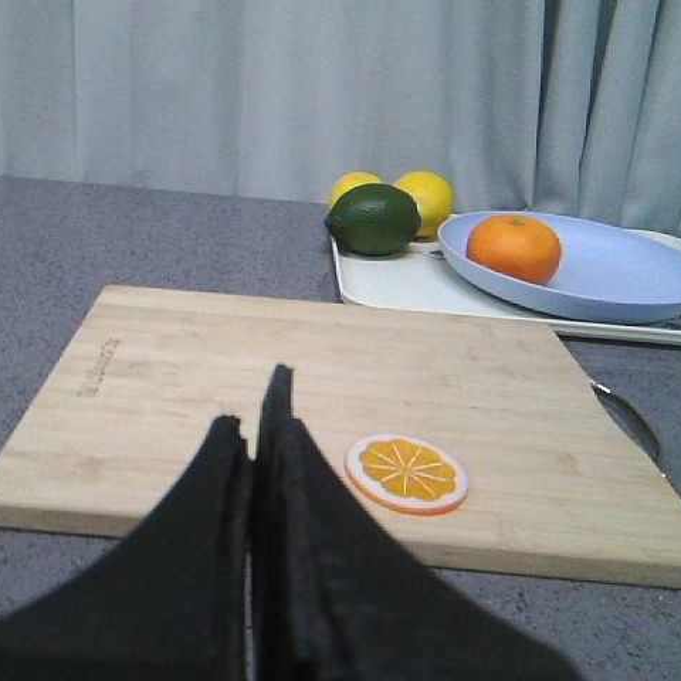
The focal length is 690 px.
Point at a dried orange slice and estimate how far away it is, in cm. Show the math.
Position in the image: (406, 473)
Opposite edges: (345, 458), (467, 491)
Span in the image = sqrt((467 - 345)^2 + (491 - 458)^2) = 126 px
Real span: about 5.8 cm
Depth = focal length * real span / span in the image = 690 * 5.8 / 126 = 31.8 cm
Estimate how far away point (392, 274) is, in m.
0.621
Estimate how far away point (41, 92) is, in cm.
77.4
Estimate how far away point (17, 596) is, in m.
0.276
